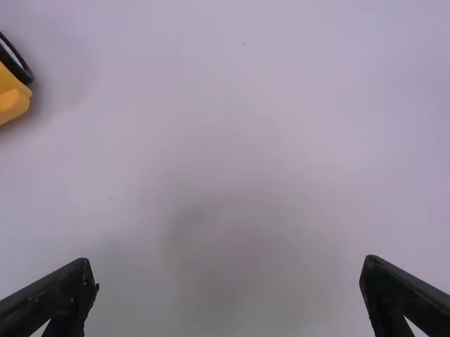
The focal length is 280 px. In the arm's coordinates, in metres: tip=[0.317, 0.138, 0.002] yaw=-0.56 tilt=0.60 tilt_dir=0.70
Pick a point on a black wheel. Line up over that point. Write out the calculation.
Black wheel: at (11, 59)
Spot straight below the gripper: (211, 252)
Gap right in the picture ≈ -0.082 m
Gap up in the picture ≈ 0.081 m
Picture right, in the arm's axes = (cos(yaw), sin(yaw)) = (cos(-0.56), sin(-0.56)) = (0.847, -0.531)
Picture up, in the arm's axes = (-sin(yaw), cos(yaw)) = (0.531, 0.847)
Move = gap right × picture right + gap up × picture up = -0.082 × (0.847, -0.531) + 0.081 × (0.531, 0.847) = (-0.026, 0.112) m
Target = tip + move = (0.317, 0.138) + (-0.026, 0.112) = (0.291, 0.250) m
Distance to move = √((-0.026)² + 0.112²) = 0.115 m
Already lined up (within 0.02 m)? 0.115 ≥ 0.02, so no
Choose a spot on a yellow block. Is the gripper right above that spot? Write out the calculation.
Yellow block: at (15, 93)
Spot straight below the gripper: (211, 252)
Gap right in the picture ≈ -0.080 m
Gap up in the picture ≈ 0.068 m
Picture right, in the arm's axes = (cos(yaw), sin(yaw)) = (cos(-0.56), sin(-0.56)) = (0.847, -0.531)
Picture up, in the arm's axes = (-sin(yaw), cos(yaw)) = (0.531, 0.847)
Move = gap right × picture right + gap up × picture up = -0.080 × (0.847, -0.531) + 0.068 × (0.531, 0.847) = (-0.032, 0.100) m
Target = tip + move = (0.317, 0.138) + (-0.032, 0.100) = (0.285, 0.238) m
Distance to move = √((-0.032)² + 0.100²) = 0.105 m
Lined up (within 0.02 m)? 0.105 ≥ 0.02, so no
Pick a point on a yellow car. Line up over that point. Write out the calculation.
Yellow car: at (16, 75)
Spot straight below the gripper: (211, 252)
Gap right in the picture ≈ -0.081 m
Gap up in the picture ≈ 0.075 m
Picture right, in the arm's axes = (cos(yaw), sin(yaw)) = (cos(-0.56), sin(-0.56)) = (0.847, -0.531)
Picture up, in the arm's axes = (-sin(yaw), cos(yaw)) = (0.531, 0.847)
Move = gap right × picture right + gap up × picture up = -0.081 × (0.847, -0.531) + 0.075 × (0.531, 0.847) = (-0.029, 0.107) m
Target = tip + move = (0.317, 0.138) + (-0.029, 0.107) = (0.288, 0.245) m
Distance to move = √((-0.029)² + 0.107²) = 0.111 m
Already lined up (within 0.02 m)? 0.111 ≥ 0.02, so no
